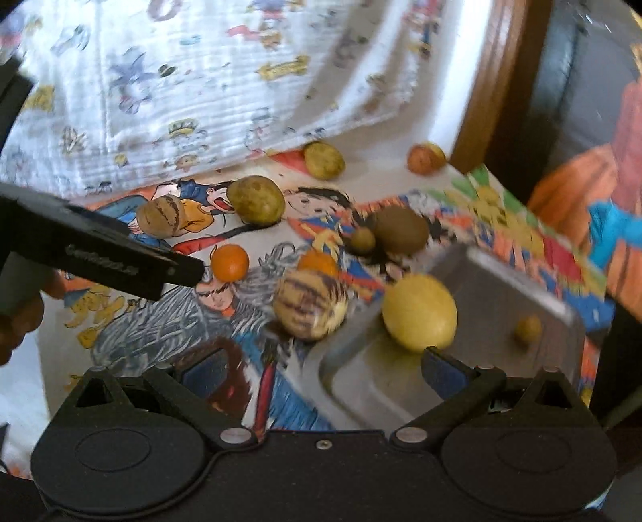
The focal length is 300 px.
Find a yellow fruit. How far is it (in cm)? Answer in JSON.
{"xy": [419, 311], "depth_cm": 20.8}
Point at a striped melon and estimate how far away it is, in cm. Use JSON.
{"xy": [310, 304], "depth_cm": 19.4}
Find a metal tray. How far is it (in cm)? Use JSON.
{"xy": [474, 281], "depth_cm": 31.6}
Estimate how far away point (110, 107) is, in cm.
21.5
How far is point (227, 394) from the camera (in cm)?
17.0
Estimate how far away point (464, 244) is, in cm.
35.7
